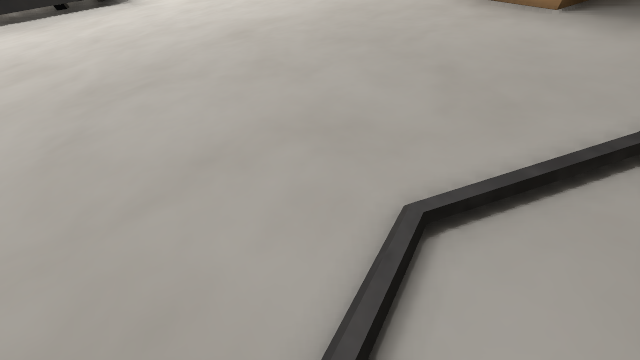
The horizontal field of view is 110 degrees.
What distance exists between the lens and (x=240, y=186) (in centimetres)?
31.7

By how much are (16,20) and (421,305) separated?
133.17 inches

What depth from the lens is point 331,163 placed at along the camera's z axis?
32.9 cm

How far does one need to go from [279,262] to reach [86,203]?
312mm

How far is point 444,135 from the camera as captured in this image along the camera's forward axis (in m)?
0.34

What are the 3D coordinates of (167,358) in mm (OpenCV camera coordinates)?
(-128, 150, 190)

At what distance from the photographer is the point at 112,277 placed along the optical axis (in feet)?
0.80

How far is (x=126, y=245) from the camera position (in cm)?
27.1

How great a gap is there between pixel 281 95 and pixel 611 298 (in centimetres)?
52.2

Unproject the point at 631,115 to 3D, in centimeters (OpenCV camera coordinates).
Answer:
(45.6, -9.4, 33.1)

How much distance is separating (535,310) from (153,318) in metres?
0.34

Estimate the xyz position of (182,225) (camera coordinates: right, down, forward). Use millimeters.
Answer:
(-171, 57, 282)

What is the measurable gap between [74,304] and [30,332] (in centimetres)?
3.6

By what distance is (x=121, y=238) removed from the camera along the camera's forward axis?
0.28 metres

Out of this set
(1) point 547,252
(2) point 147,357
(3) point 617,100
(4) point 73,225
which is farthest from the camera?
(3) point 617,100

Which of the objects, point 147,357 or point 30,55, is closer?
point 147,357

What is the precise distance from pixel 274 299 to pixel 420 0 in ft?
3.87

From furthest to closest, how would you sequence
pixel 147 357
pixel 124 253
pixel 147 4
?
1. pixel 147 4
2. pixel 124 253
3. pixel 147 357

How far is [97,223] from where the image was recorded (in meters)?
0.30

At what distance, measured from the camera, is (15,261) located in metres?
0.27

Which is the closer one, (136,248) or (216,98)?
(136,248)

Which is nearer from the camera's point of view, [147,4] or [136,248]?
[136,248]

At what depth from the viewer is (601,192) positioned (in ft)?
0.83
